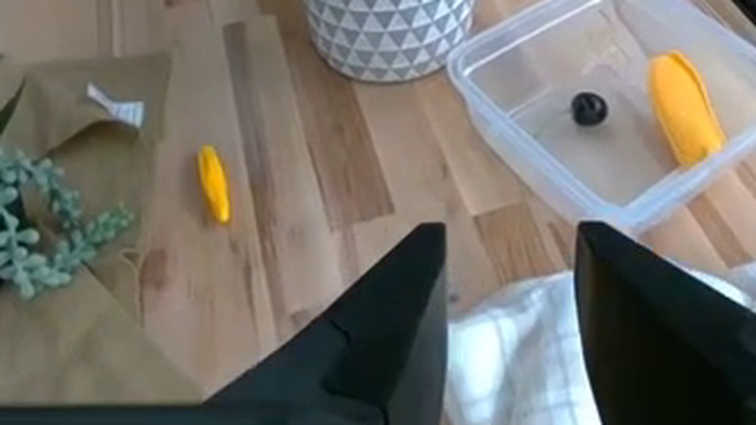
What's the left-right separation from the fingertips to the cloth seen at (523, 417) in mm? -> right by 23 millimetres
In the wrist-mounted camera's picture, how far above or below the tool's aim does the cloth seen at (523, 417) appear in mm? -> down by 194 millimetres
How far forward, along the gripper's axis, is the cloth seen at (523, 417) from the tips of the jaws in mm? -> approximately 178 millimetres
